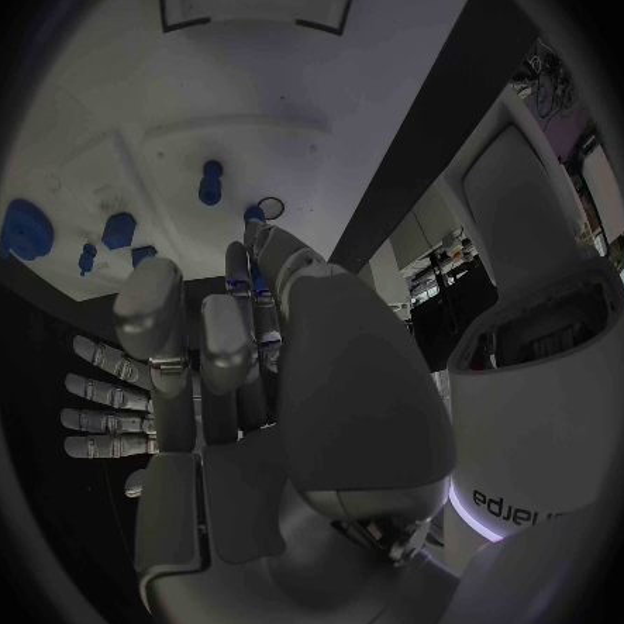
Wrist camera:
Prompt: What is the true 3D distance from the spot at (303,162) to the spot at (459,206)? (Unit: mm)
Response: About 284 millimetres.

Prompt: Which of the spot at (459,206) and the spot at (295,179) is at the front, depth-wise?
Response: The spot at (295,179) is closer.

Prompt: Camera-to-spot at (320,130) range? (Unit: mm)
Response: The camera is 95 millimetres from the spot at (320,130).

Prompt: which is nearer, the spot at (303,162) or the spot at (202,289)
Response: The spot at (303,162), I think.

Prompt: Please tell me the depth of the spot at (181,150) as seen from the camera. (Unit: mm)
Response: It's 76 millimetres away.

Prompt: Does the spot at (271,204) fall at a range of less than 60 millimetres from the camera? Reply YES or NO.
Response: NO

